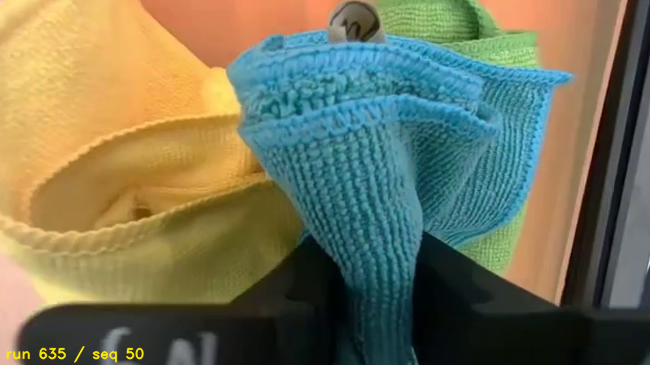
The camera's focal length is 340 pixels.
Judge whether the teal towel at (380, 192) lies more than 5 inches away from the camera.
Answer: No
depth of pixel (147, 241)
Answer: 3.5 inches
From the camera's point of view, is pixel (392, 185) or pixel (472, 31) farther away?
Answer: Pixel (472, 31)
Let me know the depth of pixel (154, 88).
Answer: 4.6 inches
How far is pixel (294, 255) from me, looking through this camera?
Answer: 3.1 inches
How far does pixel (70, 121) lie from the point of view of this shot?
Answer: 3.9 inches
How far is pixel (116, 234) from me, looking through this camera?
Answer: 3.3 inches
